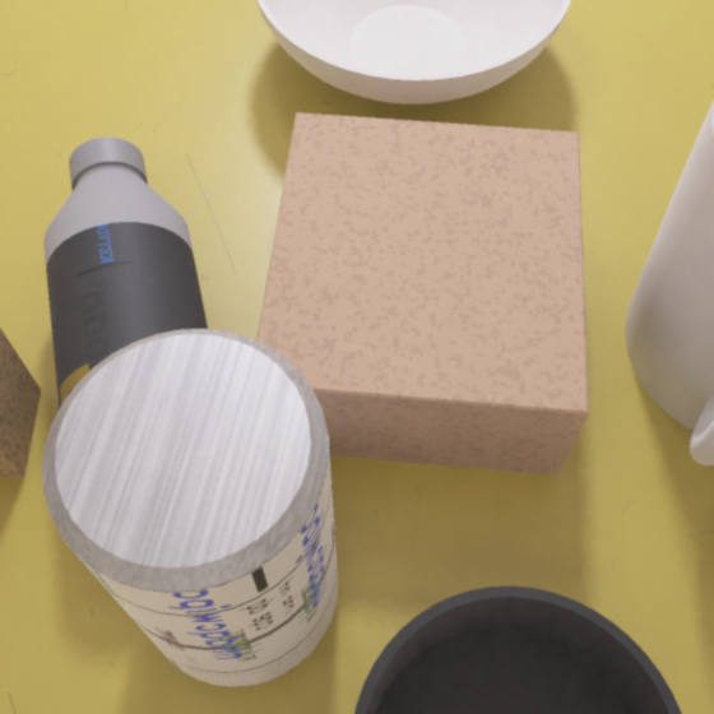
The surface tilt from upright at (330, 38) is 60°.
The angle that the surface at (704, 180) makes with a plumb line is 1°.
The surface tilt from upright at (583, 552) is 90°.
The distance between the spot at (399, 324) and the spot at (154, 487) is 125 millimetres.
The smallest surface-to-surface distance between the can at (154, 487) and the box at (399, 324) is 19 millimetres.
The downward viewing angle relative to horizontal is 60°.
